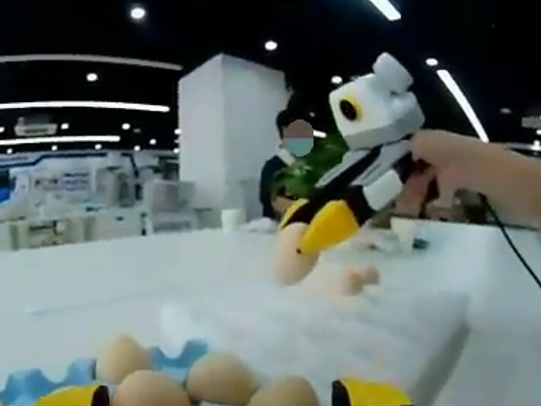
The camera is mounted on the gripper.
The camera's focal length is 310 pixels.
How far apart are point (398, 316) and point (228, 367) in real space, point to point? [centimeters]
About 19.7 centimeters, straight-line.
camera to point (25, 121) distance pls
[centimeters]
That's 459.0 centimeters.
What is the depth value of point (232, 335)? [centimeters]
Around 23.4 centimeters.
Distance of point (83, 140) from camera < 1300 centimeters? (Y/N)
Y.
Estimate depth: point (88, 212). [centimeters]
Maybe 258.2 centimeters.
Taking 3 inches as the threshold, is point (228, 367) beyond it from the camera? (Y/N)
Y.
